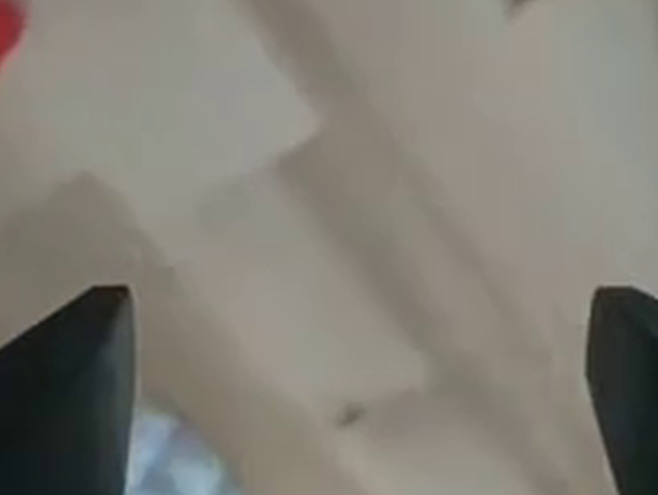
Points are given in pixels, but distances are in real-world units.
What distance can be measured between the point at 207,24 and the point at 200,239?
49 millimetres

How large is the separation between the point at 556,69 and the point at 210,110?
0.072 metres

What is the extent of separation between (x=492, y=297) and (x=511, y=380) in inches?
1.12

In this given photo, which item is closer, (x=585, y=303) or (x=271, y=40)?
(x=271, y=40)

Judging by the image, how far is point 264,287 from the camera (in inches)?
9.20

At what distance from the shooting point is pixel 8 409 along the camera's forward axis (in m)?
0.076

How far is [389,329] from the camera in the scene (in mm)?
248

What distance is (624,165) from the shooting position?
23.4 cm

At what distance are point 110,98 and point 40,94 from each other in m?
0.013

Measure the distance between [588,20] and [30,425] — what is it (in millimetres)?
166

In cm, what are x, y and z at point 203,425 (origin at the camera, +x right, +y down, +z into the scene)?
(-3.0, 4.2, 25.4)

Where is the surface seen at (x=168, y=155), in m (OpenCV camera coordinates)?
(-0.033, -0.019, 0.210)

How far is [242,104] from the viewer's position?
20.7cm

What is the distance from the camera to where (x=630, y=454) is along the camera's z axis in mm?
101

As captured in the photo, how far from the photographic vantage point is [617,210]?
0.241 metres

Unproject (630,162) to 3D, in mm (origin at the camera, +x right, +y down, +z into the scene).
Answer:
(67, -19, 233)

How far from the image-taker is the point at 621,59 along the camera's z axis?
0.218 meters

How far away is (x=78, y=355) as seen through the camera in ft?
0.284
